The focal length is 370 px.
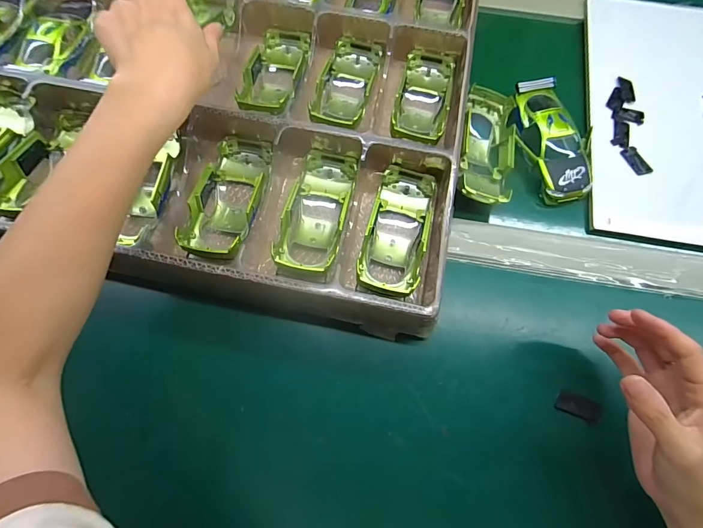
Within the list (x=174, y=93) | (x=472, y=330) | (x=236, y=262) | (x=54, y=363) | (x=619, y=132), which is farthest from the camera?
(x=619, y=132)

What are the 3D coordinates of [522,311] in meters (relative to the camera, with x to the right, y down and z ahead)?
(0.158, 0.043, 0.340)

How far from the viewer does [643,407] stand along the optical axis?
22.8cm

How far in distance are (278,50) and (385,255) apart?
0.885 ft

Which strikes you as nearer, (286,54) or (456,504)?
(456,504)

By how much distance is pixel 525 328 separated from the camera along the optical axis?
334 millimetres

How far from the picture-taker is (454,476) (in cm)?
30.7

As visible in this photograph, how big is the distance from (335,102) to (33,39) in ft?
1.026

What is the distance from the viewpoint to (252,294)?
338 millimetres

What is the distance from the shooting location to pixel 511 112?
391 millimetres

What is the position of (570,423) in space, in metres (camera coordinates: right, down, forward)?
(0.184, 0.135, 0.310)

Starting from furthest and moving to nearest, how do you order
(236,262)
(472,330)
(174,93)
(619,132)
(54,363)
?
1. (619,132)
2. (472,330)
3. (236,262)
4. (174,93)
5. (54,363)

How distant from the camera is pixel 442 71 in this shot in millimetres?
406

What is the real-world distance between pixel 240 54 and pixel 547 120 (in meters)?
0.327

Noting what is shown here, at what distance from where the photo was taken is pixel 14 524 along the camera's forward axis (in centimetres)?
15.4

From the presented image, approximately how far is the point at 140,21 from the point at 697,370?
17.31 inches

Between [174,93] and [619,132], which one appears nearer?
[174,93]

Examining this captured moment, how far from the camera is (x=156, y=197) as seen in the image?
0.324 metres

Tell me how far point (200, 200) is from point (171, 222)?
44 mm

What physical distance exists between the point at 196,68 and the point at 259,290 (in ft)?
0.605

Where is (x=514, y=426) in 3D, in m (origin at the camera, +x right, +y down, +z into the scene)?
(0.139, 0.139, 0.314)

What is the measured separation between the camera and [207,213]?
0.346 meters

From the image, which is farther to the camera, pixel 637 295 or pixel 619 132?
pixel 619 132
